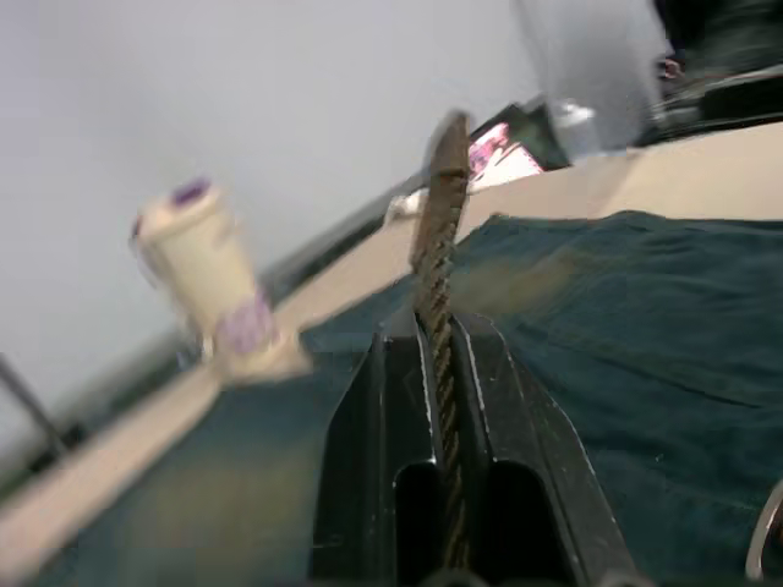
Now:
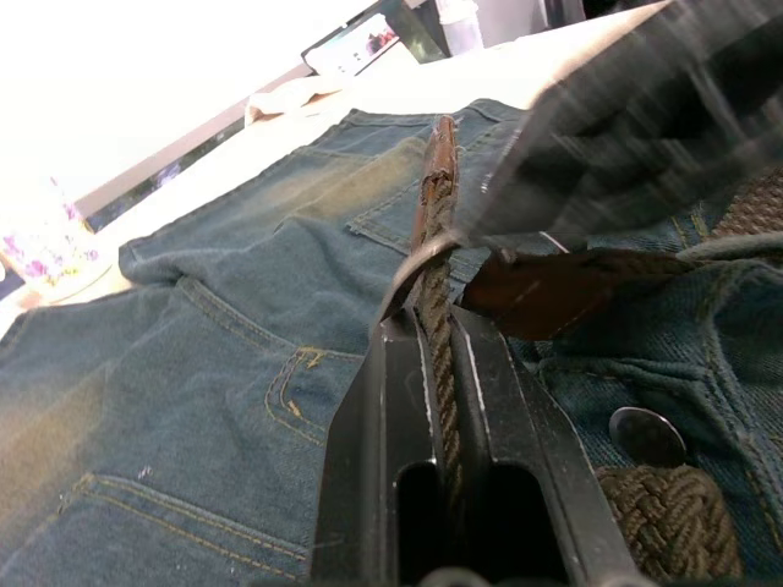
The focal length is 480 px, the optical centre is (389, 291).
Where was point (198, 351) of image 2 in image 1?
hidden
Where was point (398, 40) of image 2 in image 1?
[519, 145]
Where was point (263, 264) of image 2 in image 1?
hidden
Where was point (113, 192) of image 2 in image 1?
[274, 282]
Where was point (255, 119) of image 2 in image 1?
[393, 218]
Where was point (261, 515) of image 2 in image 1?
hidden
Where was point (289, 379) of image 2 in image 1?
hidden
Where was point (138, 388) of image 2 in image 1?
hidden
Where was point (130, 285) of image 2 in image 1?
[304, 365]
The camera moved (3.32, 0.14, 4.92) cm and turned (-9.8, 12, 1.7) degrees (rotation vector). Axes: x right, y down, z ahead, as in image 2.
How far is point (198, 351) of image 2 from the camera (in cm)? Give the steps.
In image 1: hidden, so can't triangulate
Estimated depth ≈ 24.5 cm
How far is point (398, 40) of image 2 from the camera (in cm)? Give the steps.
In image 1: (519, 145)
Lens distortion: small
Without the rotation = (519, 145) rotated by (9.8, -12, -1.7) degrees = (415, 54)
Disparity in x = 415 - 398 = 17 px
Pixels from centre = 415 - 389 = 26 px
Depth = (focal length * move right - pixels from centre * move ahead) / disparity = (480 * 3.32 - 26 * 4.92) / 17 = (1593.6 - 127.92) / 17 = 1465.68 / 17 = 86.2 cm
